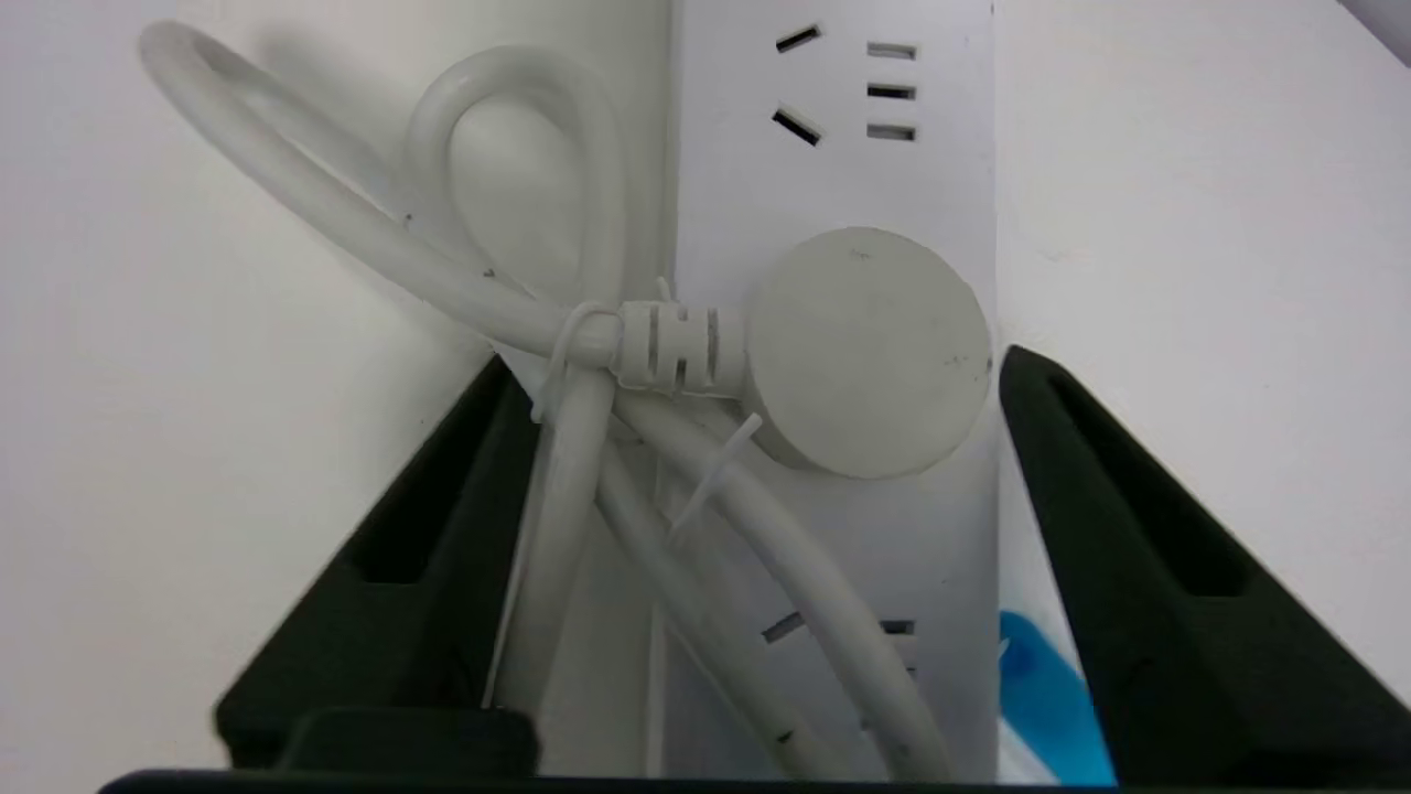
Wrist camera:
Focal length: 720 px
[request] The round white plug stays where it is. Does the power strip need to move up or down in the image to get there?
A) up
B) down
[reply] B
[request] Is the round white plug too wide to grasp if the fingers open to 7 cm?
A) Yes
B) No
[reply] B
